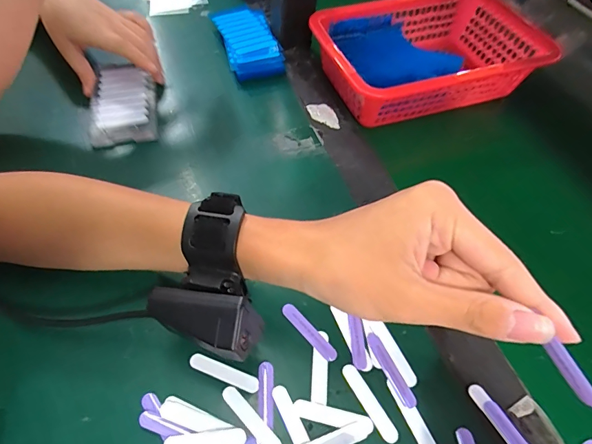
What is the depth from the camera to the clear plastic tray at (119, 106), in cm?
43.6
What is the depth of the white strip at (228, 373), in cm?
27.9
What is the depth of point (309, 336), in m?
0.292
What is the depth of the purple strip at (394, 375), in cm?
27.8
